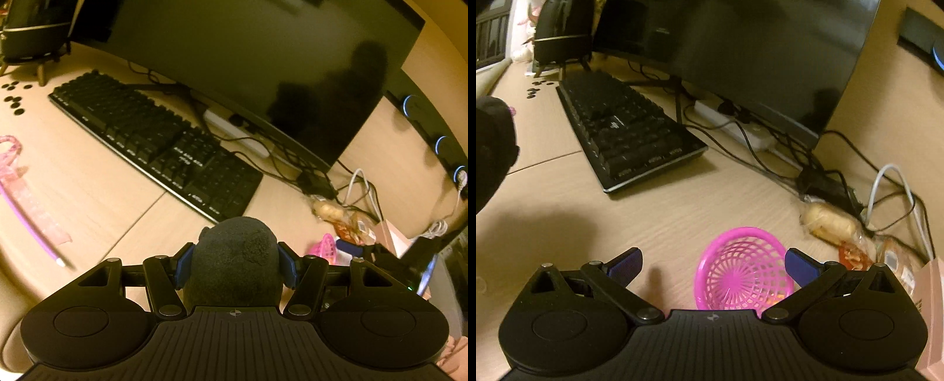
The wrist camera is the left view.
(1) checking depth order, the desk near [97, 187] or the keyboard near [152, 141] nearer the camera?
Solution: desk
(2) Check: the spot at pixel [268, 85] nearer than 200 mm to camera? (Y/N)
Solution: N
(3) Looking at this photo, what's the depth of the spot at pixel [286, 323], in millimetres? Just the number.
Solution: 55
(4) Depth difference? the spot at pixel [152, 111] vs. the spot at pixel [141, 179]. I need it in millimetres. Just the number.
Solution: 48
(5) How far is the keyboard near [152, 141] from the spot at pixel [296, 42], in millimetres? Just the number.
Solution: 254
